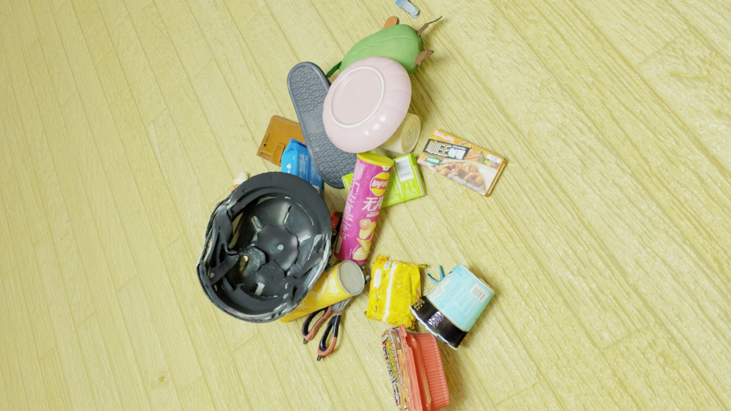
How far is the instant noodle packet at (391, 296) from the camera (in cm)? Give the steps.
Opposite edges: (402, 261), (389, 324)
Actual span across the view ≈ 12.2 cm
Span in pixels = √((402 − 389)² + (324 − 261)²) = 64 px
Focal length ≈ 520 px
Depth = focal length × actual span / span in pixels = 520 × 12.2 / 64 = 99.1 cm
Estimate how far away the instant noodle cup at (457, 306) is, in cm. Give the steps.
Opposite edges: (470, 271), (427, 330)
Actual span across the view ≈ 12.7 cm
Span in pixels = √((470 − 427)² + (330 − 271)²) = 73 px
Depth = focal length × actual span / span in pixels = 520 × 12.7 / 73 = 90.5 cm
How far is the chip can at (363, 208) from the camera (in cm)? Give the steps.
Opposite edges: (377, 153), (350, 260)
Actual span across the view ≈ 21.2 cm
Span in pixels = √((377 − 350)² + (260 − 153)²) = 110 px
Depth = focal length × actual span / span in pixels = 520 × 21.2 / 110 = 100.2 cm
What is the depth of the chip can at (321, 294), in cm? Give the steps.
Opposite edges: (278, 320), (364, 285)
Actual span across the view ≈ 18.4 cm
Span in pixels = √((364 − 278)² + (320 − 285)²) = 93 px
Depth = focal length × actual span / span in pixels = 520 × 18.4 / 93 = 102.9 cm
